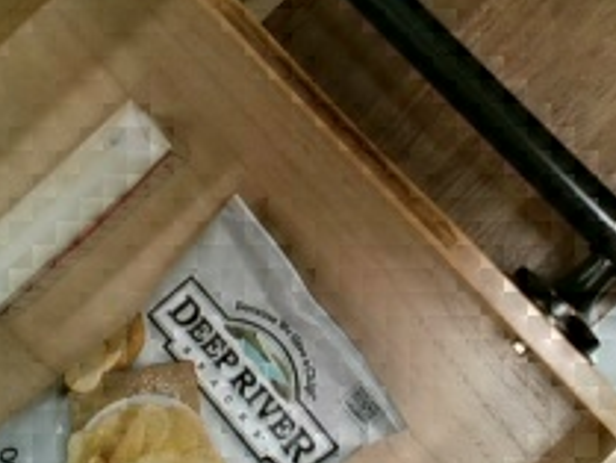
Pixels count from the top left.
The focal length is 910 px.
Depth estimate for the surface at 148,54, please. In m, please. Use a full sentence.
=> The depth at the surface at 148,54 is 0.455m.
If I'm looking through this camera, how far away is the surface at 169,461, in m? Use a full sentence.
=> From where the picture was taken, the surface at 169,461 is about 0.397m away.
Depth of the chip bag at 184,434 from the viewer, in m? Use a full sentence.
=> Measured from the camera, the chip bag at 184,434 is 0.398m away.
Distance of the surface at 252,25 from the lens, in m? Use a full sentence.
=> From the lens, the surface at 252,25 is about 0.363m away.
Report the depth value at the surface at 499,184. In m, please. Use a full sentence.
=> In camera coordinates, the surface at 499,184 has a depth of 0.439m.
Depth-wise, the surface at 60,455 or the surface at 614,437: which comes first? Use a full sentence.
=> Between the surface at 60,455 and the surface at 614,437, the one closer to the camera is the surface at 614,437.
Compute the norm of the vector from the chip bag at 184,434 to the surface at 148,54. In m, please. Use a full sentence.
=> The surface at 148,54 lies at a distance from the chip bag at 184,434 of about 0.186m.
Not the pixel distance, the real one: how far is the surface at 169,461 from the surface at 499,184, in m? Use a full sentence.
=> Measured in 3D, the distance from the surface at 169,461 to the surface at 499,184 is 0.199m.
